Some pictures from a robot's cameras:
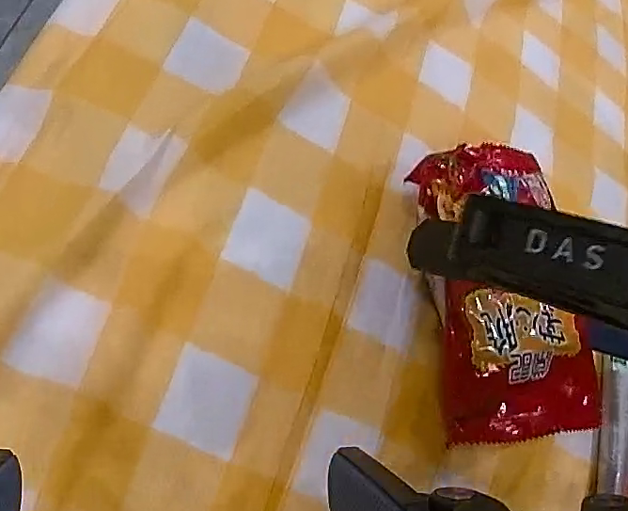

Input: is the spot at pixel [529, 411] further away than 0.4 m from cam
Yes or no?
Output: no
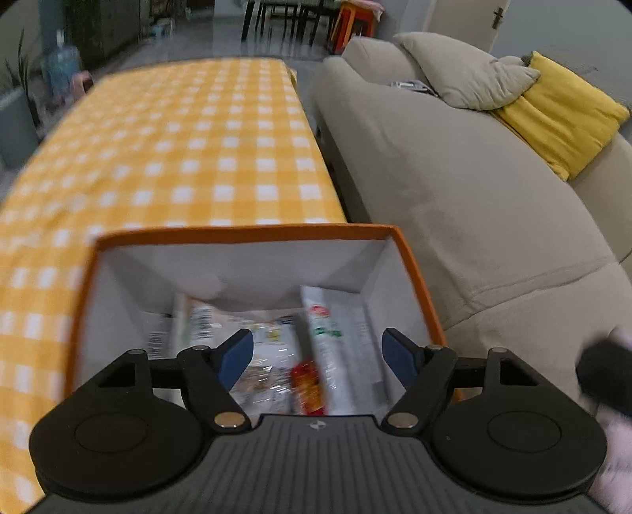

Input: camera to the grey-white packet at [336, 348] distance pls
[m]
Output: 0.215 m
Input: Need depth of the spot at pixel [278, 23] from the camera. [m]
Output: 3.058 m
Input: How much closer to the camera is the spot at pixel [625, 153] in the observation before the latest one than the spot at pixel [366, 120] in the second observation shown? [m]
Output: 0.272 m
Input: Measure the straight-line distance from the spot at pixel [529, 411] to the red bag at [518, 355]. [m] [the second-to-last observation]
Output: 0.021 m
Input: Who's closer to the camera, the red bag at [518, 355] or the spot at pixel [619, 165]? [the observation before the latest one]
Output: the red bag at [518, 355]
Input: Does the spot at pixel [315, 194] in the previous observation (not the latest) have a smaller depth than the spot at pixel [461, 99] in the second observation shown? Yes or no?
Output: yes
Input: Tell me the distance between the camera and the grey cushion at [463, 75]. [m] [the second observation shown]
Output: 0.696 m
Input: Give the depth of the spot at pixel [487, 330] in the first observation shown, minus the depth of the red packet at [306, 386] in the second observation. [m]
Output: 0.050 m
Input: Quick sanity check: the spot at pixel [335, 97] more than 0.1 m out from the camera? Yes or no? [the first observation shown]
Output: yes
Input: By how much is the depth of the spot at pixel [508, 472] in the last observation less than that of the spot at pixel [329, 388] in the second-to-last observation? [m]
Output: 0.200 m
